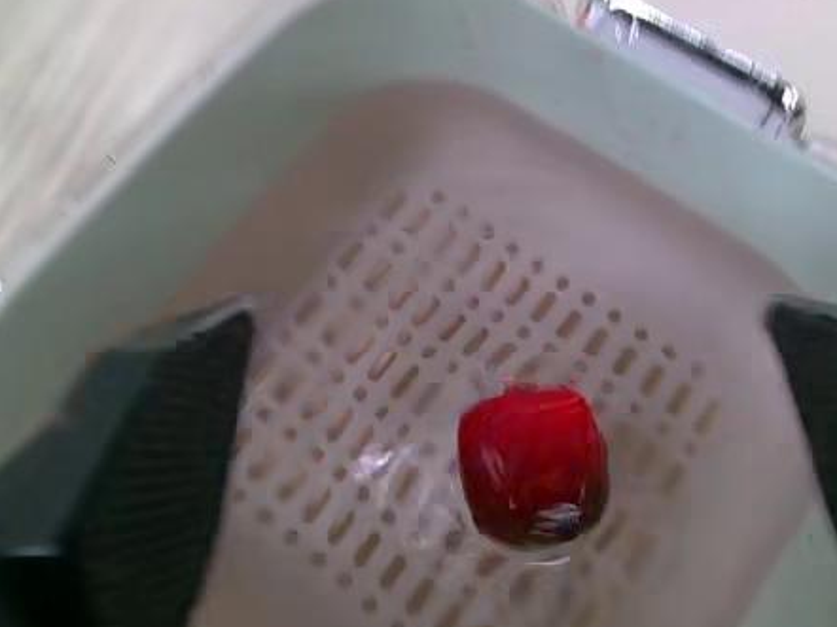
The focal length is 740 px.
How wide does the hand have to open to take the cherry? ~3.0 cm.
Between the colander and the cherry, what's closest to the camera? The cherry.
